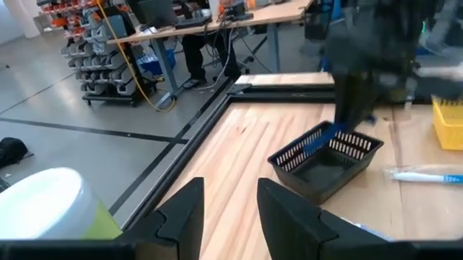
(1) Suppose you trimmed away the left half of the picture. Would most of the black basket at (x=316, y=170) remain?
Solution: Yes
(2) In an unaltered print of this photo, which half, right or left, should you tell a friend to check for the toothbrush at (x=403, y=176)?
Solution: Right
